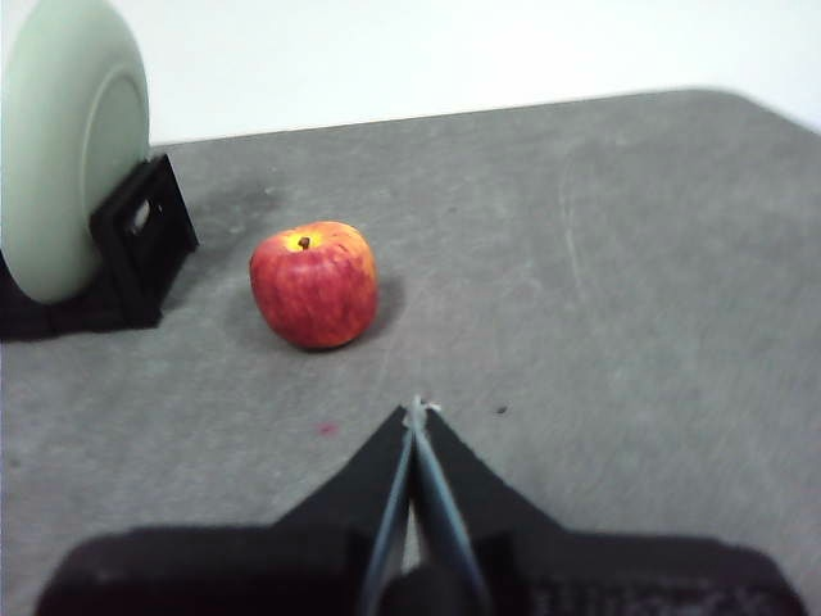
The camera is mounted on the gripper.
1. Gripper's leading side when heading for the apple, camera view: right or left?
left
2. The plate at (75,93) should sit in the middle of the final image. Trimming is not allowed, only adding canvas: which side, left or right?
left
